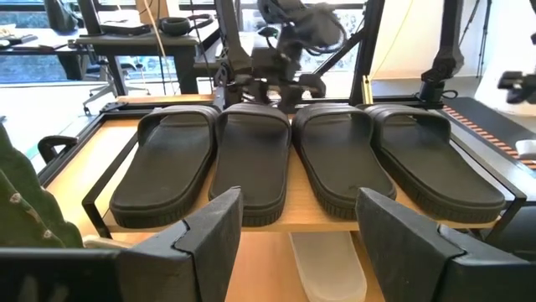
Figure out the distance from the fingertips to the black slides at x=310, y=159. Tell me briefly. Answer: Distance is 203 mm.
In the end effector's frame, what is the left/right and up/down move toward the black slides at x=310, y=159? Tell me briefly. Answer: It's 34 mm to the right and 57 mm down.
